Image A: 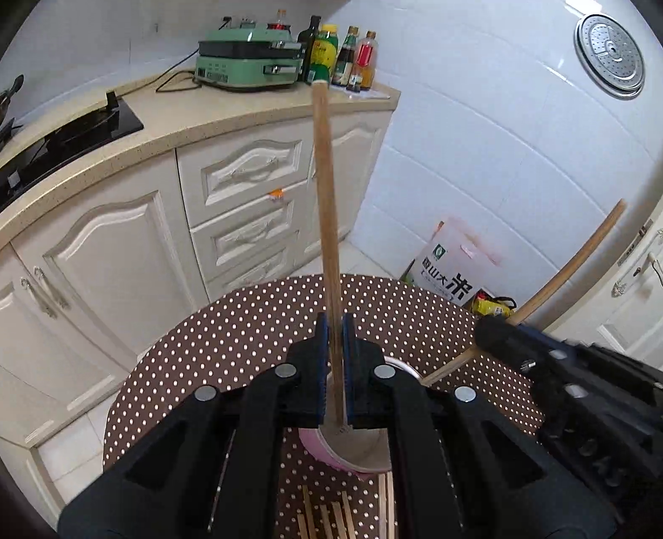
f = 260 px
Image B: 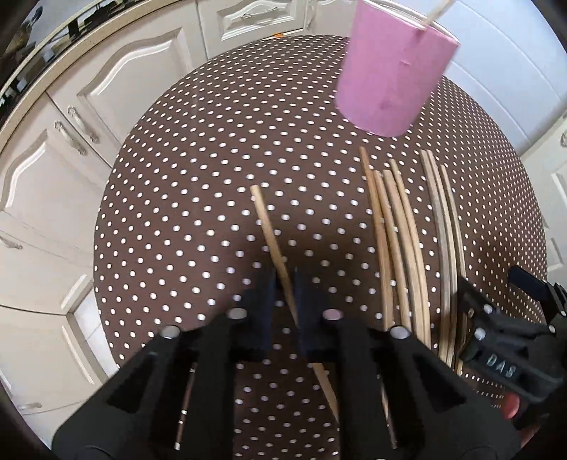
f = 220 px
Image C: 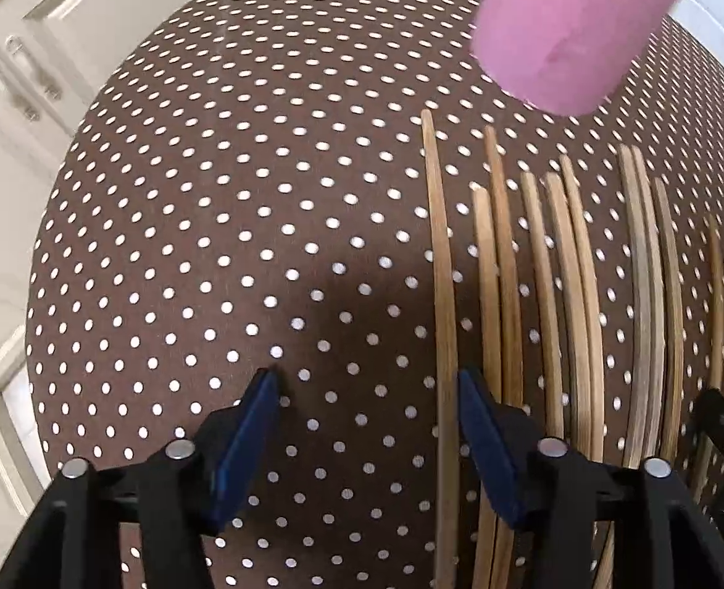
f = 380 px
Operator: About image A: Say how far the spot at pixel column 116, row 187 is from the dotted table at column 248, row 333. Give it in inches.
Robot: 14.5 in.
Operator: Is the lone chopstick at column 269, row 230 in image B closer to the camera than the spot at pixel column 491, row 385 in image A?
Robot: Yes.
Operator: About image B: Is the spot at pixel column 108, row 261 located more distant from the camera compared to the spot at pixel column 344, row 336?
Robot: Yes.
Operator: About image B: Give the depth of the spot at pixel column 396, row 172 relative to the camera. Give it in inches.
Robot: 6.1 in.
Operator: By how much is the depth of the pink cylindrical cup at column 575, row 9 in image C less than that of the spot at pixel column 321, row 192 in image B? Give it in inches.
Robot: 2.7 in.
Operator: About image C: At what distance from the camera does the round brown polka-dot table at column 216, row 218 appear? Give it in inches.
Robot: 5.8 in.
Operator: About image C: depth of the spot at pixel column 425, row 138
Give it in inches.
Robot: 6.2 in.
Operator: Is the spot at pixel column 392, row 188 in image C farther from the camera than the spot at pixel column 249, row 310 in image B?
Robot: Yes.
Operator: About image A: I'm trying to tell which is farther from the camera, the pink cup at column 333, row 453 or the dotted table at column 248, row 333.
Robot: The dotted table.
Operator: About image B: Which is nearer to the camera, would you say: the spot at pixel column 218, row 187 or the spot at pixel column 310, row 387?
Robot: The spot at pixel column 310, row 387.
